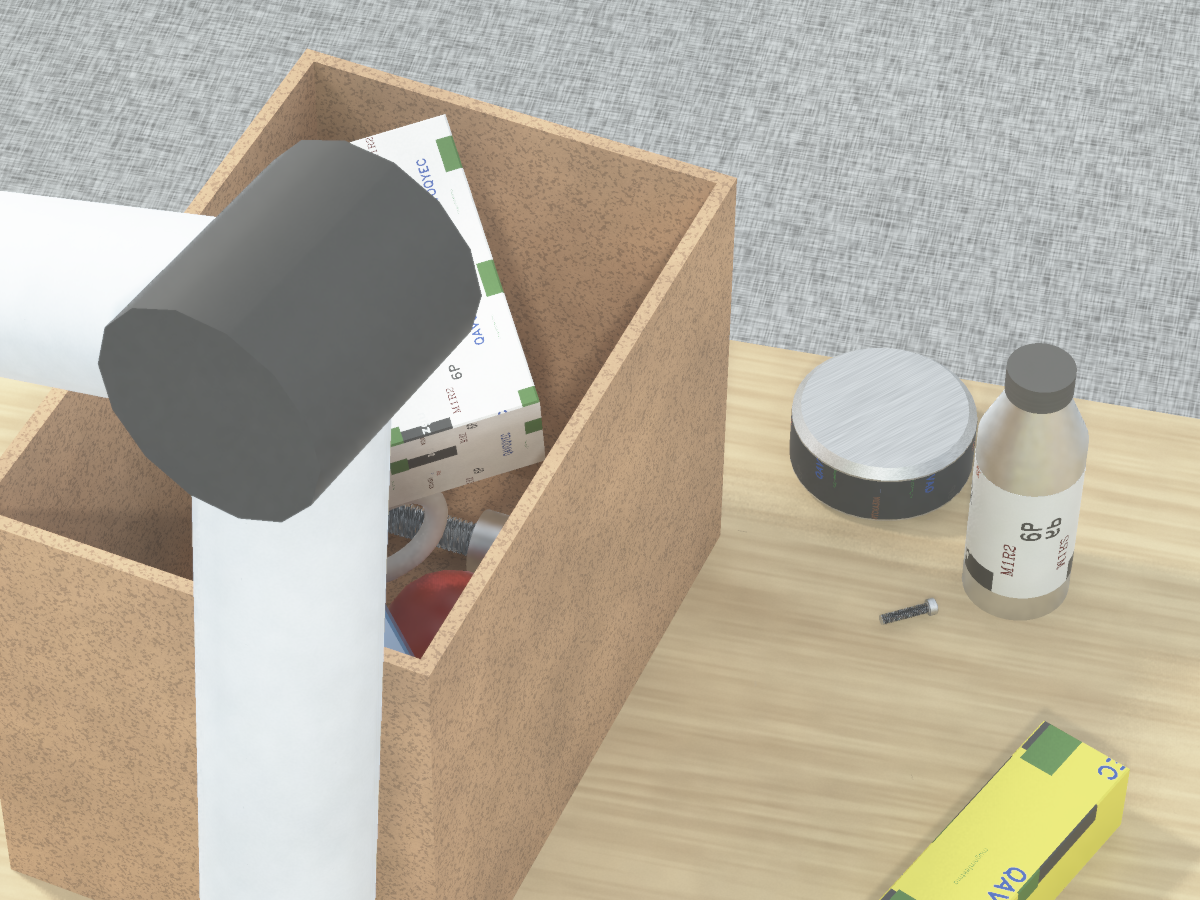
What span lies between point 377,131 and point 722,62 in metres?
1.728

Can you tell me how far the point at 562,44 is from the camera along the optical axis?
3.494 m

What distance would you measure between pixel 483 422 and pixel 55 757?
226mm

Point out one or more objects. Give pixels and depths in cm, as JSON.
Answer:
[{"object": "bolt", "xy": [910, 612], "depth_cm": 183.3}, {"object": "bottle", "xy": [1026, 488], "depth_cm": 177.6}]

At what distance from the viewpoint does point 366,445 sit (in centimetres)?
110.8

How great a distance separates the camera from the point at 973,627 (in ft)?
6.020

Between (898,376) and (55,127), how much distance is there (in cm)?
164.7

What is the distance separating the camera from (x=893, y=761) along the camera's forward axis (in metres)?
1.781

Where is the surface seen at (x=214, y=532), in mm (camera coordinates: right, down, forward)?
(-106, 23, 1132)

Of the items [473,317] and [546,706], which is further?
[546,706]

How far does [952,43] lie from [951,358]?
381mm

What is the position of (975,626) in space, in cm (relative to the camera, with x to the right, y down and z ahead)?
(16.8, 7.9, 183.5)

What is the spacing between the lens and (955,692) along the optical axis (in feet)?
5.933

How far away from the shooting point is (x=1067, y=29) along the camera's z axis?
3515mm

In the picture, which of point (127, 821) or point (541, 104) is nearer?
point (127, 821)

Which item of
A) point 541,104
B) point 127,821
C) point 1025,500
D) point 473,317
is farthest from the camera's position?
point 541,104

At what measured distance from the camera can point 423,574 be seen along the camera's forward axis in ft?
6.068

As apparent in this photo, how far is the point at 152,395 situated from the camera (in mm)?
1083
